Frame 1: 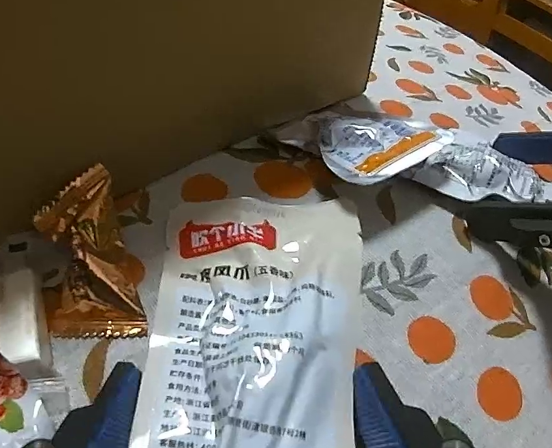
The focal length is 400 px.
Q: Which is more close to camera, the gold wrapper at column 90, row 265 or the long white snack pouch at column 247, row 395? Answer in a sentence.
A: From the camera's viewpoint, the closer of the gold wrapper at column 90, row 265 and the long white snack pouch at column 247, row 395 is the long white snack pouch.
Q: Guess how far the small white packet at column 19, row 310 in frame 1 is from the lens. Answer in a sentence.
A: The range from the camera to the small white packet at column 19, row 310 in frame 1 is 11.4 centimetres.
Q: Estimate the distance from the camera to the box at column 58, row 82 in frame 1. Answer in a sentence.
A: The box at column 58, row 82 in frame 1 has a depth from the camera of 11.4 centimetres.
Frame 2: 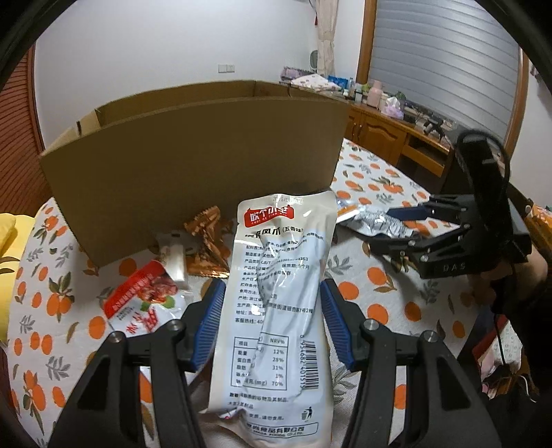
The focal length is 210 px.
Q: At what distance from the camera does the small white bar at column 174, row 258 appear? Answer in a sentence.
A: Looking through the camera, the small white bar at column 174, row 258 is about 15.9 centimetres away.
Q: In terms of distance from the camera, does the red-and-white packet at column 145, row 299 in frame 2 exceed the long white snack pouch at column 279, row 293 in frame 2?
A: Yes.
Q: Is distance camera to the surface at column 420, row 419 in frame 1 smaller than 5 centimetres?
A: No.
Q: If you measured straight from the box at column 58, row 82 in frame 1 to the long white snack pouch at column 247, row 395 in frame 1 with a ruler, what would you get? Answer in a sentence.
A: The box at column 58, row 82 in frame 1 and the long white snack pouch at column 247, row 395 in frame 1 are 11.5 centimetres apart.
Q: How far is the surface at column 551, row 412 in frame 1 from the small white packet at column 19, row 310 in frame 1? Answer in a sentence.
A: A string stretched from the surface at column 551, row 412 in frame 1 to the small white packet at column 19, row 310 in frame 1 would measure 19.8 centimetres.
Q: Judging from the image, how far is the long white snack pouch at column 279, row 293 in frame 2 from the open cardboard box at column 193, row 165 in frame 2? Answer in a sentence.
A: The direct distance between the long white snack pouch at column 279, row 293 in frame 2 and the open cardboard box at column 193, row 165 in frame 2 works out to 11.8 centimetres.
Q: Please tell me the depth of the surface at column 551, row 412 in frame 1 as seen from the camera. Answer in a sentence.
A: From the look of it, the surface at column 551, row 412 in frame 1 is 11.3 centimetres from the camera.
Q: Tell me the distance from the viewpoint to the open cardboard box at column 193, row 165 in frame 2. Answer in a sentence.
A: The camera sees the open cardboard box at column 193, row 165 in frame 2 at a depth of 15.5 centimetres.
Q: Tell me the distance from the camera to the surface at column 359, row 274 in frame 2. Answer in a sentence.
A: Looking through the camera, the surface at column 359, row 274 in frame 2 is about 18.2 centimetres away.
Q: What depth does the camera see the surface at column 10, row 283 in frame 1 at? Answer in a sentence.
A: The surface at column 10, row 283 in frame 1 appears at a camera distance of 12.0 centimetres.
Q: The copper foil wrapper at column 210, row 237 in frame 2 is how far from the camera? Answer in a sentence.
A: The distance between the lens and the copper foil wrapper at column 210, row 237 in frame 2 is 17.2 centimetres.
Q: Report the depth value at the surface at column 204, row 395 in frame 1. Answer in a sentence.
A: The camera's distance to the surface at column 204, row 395 in frame 1 comes out to 10.2 centimetres.
